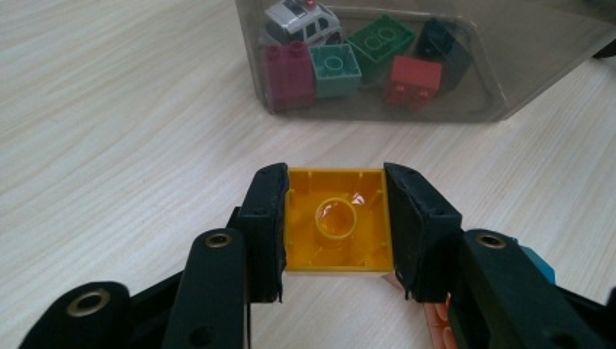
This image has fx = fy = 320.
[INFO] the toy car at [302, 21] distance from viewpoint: 15 centimeters
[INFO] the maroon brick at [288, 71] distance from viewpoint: 18 centimeters
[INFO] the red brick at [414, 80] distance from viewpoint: 19 centimeters
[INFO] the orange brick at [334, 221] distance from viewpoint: 10 centimeters
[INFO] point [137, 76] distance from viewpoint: 24 centimeters
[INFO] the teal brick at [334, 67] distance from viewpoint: 18 centimeters
